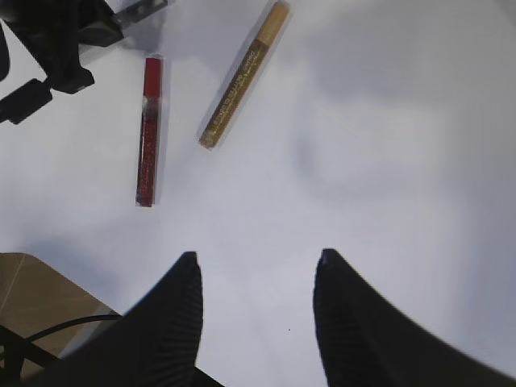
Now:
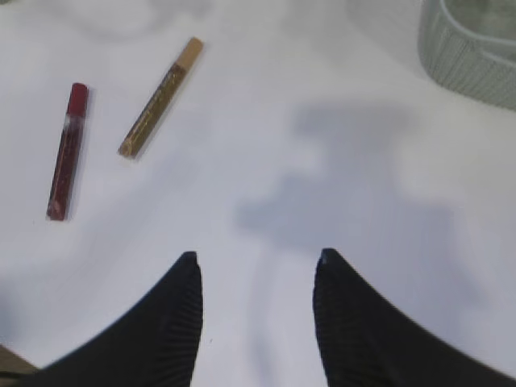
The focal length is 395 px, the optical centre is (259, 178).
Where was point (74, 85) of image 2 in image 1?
[147, 60]
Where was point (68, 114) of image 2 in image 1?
[144, 95]
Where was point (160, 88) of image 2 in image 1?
[240, 72]
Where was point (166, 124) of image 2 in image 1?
[247, 110]
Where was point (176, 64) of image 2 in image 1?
[257, 41]
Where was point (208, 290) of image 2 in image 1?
[291, 285]
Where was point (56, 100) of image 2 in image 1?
[128, 72]
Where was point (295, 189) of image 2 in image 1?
[386, 197]
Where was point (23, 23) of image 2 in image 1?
out of view
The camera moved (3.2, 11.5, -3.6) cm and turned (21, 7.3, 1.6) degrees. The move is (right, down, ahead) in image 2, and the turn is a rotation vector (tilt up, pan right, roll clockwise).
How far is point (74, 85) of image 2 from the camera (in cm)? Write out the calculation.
In image 1: (147, 60)
Lens distortion: small
With the camera's turn undone = (147, 60) rotated by (-21, -7.3, -1.6) degrees = (94, 210)
Disparity in y = 210 - 85 = 125 px
Pixels from centre = 210 - 178 = 32 px
Depth = (focal length × move down - pixels from centre × move ahead) / disparity = (395 × 11.5 - 32 × (-3.6)) / 125 = (4542.5 - (-115.2)) / 125 = 4657.7 / 125 = 37.3 cm
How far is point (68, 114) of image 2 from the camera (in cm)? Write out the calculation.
In image 1: (144, 95)
Lens distortion: small
With the camera's turn undone = (144, 95) rotated by (-21, -7.3, -1.6) degrees = (87, 245)
Disparity in y = 245 - 114 = 131 px
Pixels from centre = 245 - 178 = 67 px
Depth = (focal length × move down - pixels from centre × move ahead) / disparity = (395 × 11.5 - 67 × (-3.6)) / 131 = (4542.5 - (-241.2)) / 131 = 4783.7 / 131 = 36.5 cm
